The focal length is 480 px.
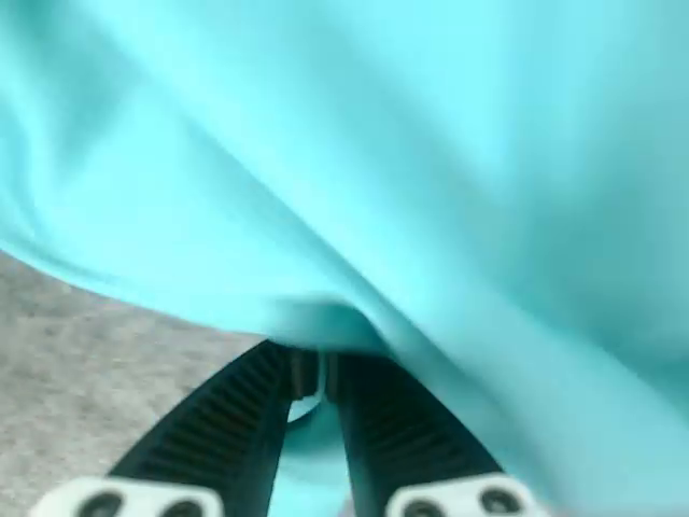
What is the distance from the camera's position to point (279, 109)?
104 mm

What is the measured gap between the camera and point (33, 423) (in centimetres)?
15.7

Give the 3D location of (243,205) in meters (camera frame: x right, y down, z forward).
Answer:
(-0.026, -0.012, 0.112)

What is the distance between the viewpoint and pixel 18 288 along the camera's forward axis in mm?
133

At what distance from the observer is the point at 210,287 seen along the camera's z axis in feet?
0.385

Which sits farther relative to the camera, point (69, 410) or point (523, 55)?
point (69, 410)

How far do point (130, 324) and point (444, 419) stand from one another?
3.66 inches

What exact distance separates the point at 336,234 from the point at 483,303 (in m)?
0.039

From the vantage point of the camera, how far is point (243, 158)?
10.8cm

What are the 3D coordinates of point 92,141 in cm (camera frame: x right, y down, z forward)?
(-5.8, -2.6, 10.8)

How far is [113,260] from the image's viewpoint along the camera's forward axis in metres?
0.115

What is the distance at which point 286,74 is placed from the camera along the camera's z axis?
0.336 feet

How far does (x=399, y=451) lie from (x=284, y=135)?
0.068m

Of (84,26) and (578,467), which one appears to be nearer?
(84,26)

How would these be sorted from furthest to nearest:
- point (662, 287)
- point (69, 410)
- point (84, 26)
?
point (69, 410) > point (662, 287) > point (84, 26)

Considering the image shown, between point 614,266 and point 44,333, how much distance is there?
0.510 feet

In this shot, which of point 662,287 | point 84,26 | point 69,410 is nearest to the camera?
point 84,26

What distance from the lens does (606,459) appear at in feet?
0.436

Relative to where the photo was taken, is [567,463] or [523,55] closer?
[523,55]

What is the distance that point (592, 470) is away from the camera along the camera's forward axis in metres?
0.134

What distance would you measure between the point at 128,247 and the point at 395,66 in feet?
0.241

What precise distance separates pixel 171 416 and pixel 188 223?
0.143 ft

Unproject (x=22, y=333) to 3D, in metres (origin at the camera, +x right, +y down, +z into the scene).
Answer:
(-0.096, 0.021, 0.140)
